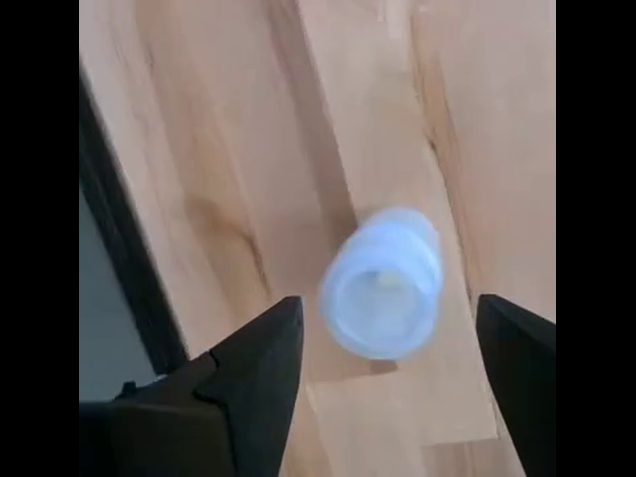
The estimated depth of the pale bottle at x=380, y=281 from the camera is 13.3 cm.
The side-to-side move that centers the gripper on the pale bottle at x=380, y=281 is 0.4 cm to the left.
